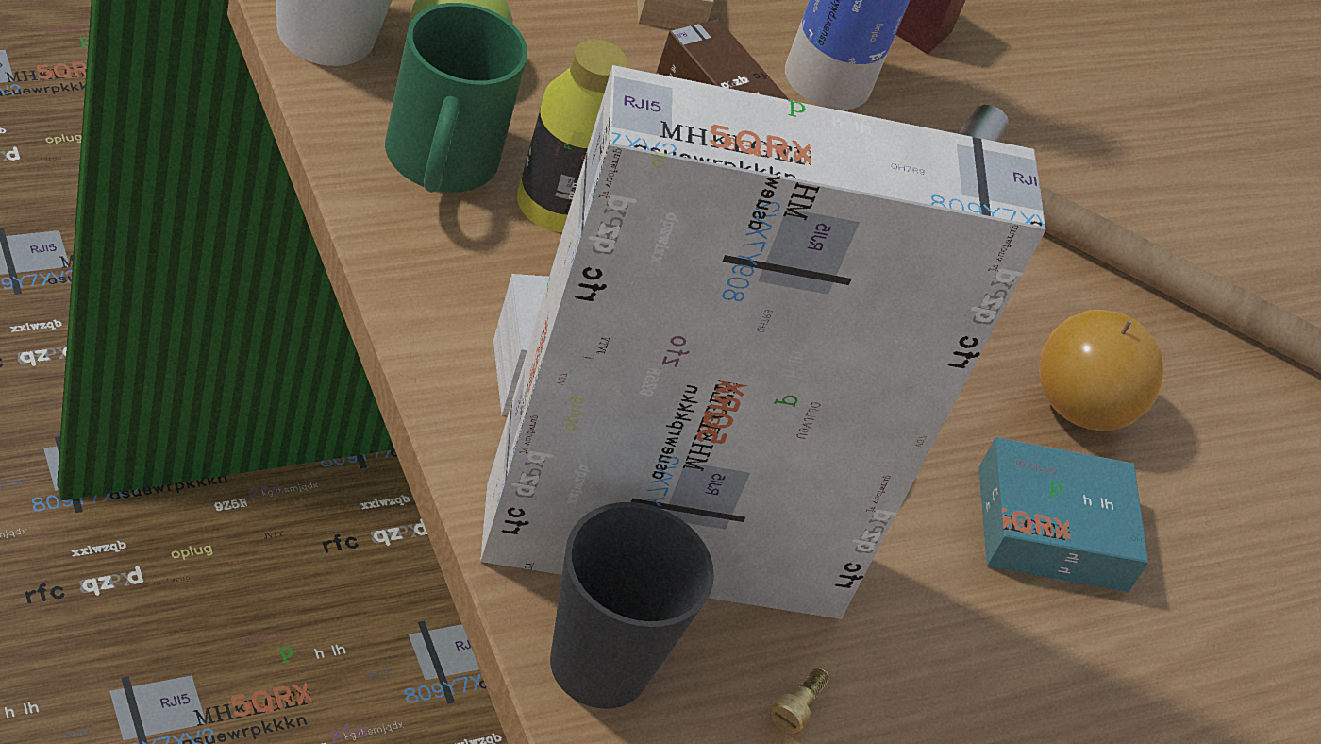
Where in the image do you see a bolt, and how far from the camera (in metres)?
(798, 703), 1.120 metres

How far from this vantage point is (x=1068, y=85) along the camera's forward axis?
1543 mm

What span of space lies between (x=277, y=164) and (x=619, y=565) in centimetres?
92.5

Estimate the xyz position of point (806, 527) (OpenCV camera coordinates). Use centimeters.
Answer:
(7.4, 7.8, 112.7)

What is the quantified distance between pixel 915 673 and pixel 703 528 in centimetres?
14.5

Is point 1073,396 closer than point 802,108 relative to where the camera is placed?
No

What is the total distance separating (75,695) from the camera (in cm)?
205.1

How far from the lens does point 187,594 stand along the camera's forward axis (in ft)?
7.061

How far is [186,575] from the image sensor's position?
2.166 m

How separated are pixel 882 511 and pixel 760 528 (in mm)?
63

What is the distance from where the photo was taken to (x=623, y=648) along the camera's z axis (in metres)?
1.060

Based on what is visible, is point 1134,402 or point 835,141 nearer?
point 835,141

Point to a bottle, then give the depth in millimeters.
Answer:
(565, 134), 1272 millimeters

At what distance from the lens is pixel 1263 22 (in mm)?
1651

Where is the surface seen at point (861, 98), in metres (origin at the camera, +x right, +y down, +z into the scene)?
(0.132, -0.180, 1.467)

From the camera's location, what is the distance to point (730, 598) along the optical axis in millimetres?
1173

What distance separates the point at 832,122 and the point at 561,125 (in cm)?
31.8

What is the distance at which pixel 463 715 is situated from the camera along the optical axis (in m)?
2.138

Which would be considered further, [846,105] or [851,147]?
[846,105]
